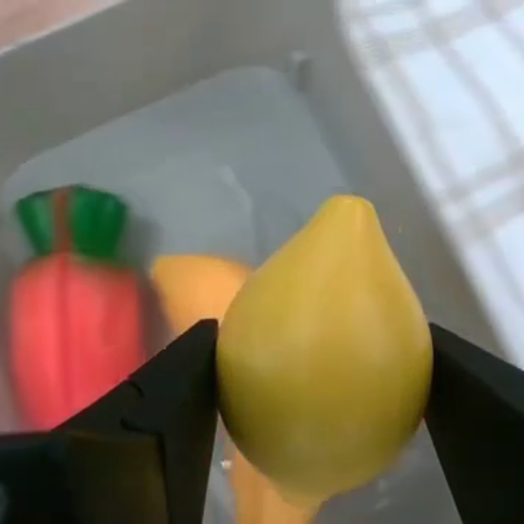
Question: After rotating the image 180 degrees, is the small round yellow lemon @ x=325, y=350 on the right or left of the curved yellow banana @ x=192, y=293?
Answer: left

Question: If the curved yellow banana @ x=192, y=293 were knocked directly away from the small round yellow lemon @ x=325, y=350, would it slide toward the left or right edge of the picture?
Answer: left

